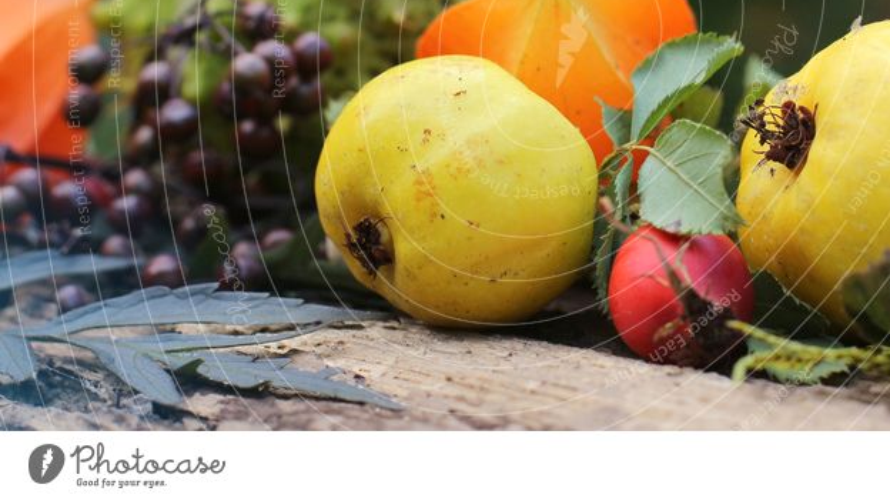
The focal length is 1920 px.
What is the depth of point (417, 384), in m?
0.218
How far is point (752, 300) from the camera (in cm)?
22.4
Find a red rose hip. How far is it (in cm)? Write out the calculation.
Location: (679, 296)
Edges: (609, 284), (752, 307)
Apparent size = sqrt((752 - 609)^2 + (307 - 284)^2) = 145 px
Physical size: about 1.7 cm
Depth = focal length * physical size / apparent size = 1920 * 1.7 / 145 = 22.5 cm
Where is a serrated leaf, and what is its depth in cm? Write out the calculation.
Location: (194, 311)
Edges: (29, 334), (368, 314)
Apparent size = sqrt((368 - 29)^2 + (334 - 314)^2) = 340 px
Physical size: about 4.1 cm
Depth = focal length * physical size / apparent size = 1920 * 4.1 / 340 = 23.2 cm
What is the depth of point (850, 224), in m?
0.210
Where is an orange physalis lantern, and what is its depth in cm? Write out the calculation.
Location: (565, 30)
Edges: (431, 24), (693, 30)
Apparent size = sqrt((693 - 431)^2 + (30 - 24)^2) = 262 px
Physical size: about 3.4 cm
Depth = focal length * physical size / apparent size = 1920 * 3.4 / 262 = 24.9 cm
